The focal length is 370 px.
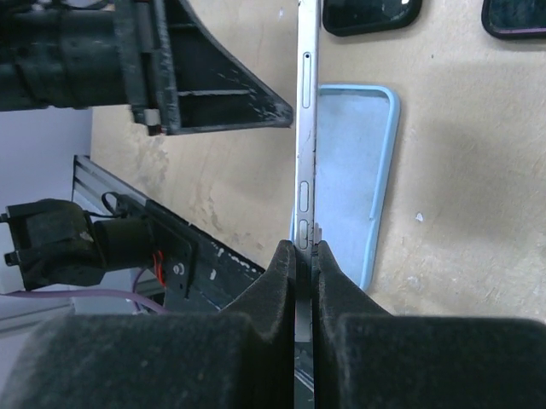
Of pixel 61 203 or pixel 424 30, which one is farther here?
pixel 61 203

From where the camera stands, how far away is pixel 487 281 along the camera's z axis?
0.684 feet

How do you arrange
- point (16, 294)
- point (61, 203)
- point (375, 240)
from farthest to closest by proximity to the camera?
point (61, 203) → point (16, 294) → point (375, 240)

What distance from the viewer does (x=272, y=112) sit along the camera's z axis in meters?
0.250

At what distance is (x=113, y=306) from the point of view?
0.601 m

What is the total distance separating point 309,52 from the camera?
0.407 ft

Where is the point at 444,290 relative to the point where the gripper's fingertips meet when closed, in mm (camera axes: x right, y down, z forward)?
(97, 38, 79)

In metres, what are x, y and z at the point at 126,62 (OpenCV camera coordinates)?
(-0.082, -0.080, 0.217)

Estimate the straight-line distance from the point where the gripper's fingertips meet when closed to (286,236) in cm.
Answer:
18.1

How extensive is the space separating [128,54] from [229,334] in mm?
220

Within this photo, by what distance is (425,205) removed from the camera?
0.234 metres

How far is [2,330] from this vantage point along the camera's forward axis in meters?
0.660

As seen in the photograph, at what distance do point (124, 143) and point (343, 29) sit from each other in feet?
1.289

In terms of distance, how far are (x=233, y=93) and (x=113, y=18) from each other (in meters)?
0.079

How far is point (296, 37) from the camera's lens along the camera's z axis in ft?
1.008

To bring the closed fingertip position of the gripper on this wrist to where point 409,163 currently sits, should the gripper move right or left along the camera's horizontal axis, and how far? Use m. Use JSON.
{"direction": "right", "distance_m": 0.079}

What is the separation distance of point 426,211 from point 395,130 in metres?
0.059

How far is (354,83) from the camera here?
0.269 metres

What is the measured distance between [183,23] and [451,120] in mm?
172

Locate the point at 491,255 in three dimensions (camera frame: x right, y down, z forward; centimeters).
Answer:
(12.9, 3.0, 20.6)

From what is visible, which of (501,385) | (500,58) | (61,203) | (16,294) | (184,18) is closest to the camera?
(501,385)

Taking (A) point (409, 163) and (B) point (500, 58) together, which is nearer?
(B) point (500, 58)

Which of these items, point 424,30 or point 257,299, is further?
point 424,30

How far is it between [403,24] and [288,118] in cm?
9.6

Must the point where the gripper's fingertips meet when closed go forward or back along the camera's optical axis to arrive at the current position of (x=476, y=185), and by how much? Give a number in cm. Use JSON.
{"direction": "forward", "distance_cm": 6.2}

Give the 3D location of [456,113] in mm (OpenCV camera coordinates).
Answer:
(113, -56, 217)

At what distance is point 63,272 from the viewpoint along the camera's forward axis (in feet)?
1.286
